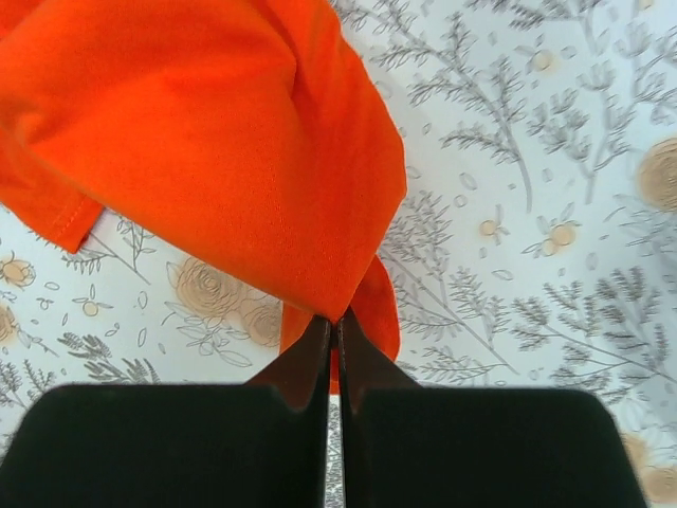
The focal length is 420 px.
1. Which is closest to the camera between pixel (209, 372) and pixel (422, 32)? Answer in a sentence.
Between pixel (209, 372) and pixel (422, 32), the one that comes first in depth is pixel (422, 32).
2. Is pixel (401, 246) or is pixel (601, 432) the farther one from the camera? Answer in a sentence.
Between pixel (401, 246) and pixel (601, 432), the greater distance from the camera belongs to pixel (401, 246).
3. Estimate how far from the lens pixel (20, 313) is. Answer in a sentence.
Relative to the camera, pixel (20, 313) sits at a depth of 25.1 cm.
4. Does pixel (646, 341) sit beyond the 19 cm mark from the camera? True or false?
true
5. what depth is pixel (224, 170) at
Answer in a sentence.
The camera sees pixel (224, 170) at a depth of 16.7 cm.
